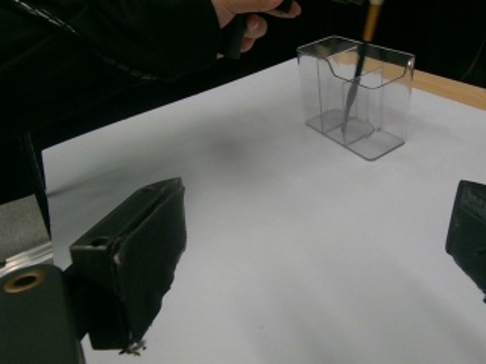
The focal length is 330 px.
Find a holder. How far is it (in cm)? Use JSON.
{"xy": [357, 94], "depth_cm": 32.8}
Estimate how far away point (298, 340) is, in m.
0.22
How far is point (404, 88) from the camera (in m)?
0.33
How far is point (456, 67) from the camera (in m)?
1.31
